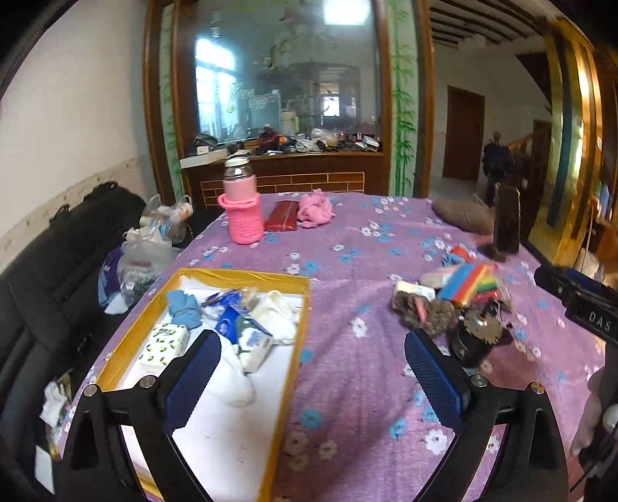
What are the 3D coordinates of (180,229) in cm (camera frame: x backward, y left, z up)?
(-107.7, 67.1, 18.2)

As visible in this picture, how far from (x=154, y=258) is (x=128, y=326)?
0.700 meters

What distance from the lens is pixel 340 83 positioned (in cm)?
106.2

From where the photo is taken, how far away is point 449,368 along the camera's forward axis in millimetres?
72

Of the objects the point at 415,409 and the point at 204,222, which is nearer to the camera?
the point at 415,409

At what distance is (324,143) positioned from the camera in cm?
115.4

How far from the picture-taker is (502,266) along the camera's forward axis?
1.285ft

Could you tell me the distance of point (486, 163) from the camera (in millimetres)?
2262

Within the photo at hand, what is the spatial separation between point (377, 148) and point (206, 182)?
3.335ft

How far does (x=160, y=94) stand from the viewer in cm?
105.2

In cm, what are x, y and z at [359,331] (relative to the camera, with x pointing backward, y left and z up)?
(-29.2, -6.0, -8.4)

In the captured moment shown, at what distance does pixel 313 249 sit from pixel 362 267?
0.109 metres

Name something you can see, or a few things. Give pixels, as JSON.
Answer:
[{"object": "box", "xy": [301, 309]}]

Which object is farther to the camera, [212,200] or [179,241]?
[212,200]

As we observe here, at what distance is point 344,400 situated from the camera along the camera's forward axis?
0.700 feet

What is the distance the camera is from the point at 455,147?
3.590m

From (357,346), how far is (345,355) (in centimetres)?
2.0
